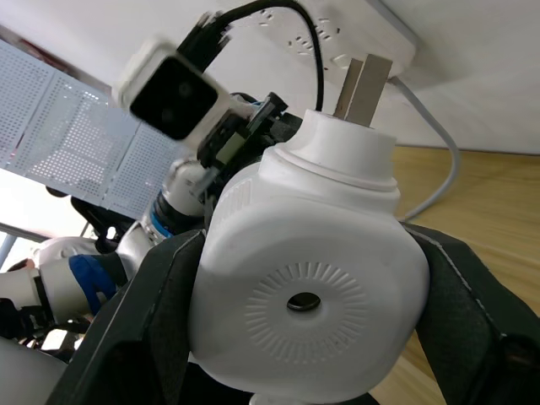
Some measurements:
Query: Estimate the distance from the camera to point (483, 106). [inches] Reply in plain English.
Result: 11.5 in from the camera.
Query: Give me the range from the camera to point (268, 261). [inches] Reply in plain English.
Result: Around 2.9 in.
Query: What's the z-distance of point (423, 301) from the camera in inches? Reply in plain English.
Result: Looks like 3.2 in.
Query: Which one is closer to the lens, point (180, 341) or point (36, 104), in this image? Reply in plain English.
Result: Point (180, 341) is the nearer one.
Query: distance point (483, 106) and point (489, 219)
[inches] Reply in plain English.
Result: It comes to 5.0 in.
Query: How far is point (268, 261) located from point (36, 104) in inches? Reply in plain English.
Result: Roughly 56.9 in in a straight line.
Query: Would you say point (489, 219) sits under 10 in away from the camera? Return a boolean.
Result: False
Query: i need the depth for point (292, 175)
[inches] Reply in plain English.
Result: Maybe 3.1 in.
